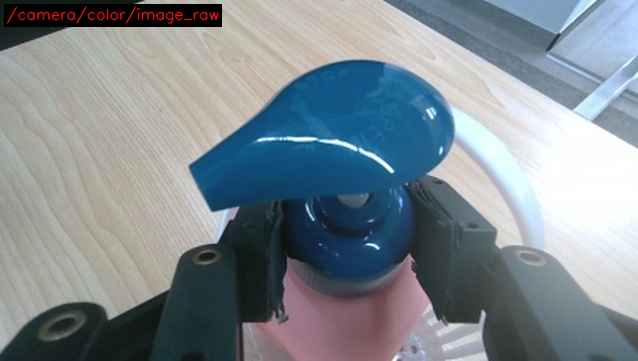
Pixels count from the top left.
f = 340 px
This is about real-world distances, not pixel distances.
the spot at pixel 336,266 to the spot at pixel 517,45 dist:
156.0 cm
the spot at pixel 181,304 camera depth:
5.6 cm
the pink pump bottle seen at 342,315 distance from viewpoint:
9.1 cm
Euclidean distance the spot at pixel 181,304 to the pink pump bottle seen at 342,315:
4.9 cm
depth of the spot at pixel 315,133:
5.8 cm
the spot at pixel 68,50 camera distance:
34.2 cm
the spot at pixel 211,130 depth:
28.7 cm
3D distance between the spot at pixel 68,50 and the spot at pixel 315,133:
40.5 cm
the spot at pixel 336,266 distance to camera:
8.2 cm
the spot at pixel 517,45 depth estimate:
131.6 cm
